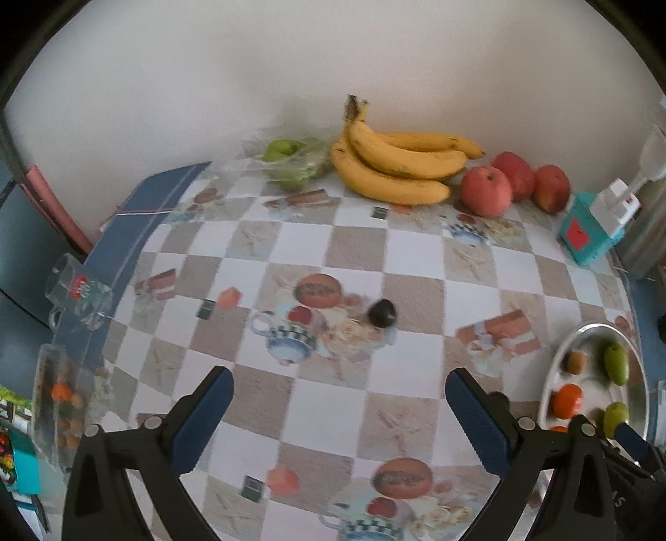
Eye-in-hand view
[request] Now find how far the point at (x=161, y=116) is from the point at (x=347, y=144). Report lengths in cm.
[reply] approximately 46.1 centimeters
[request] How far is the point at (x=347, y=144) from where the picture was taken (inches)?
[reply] approximately 12.2 inches
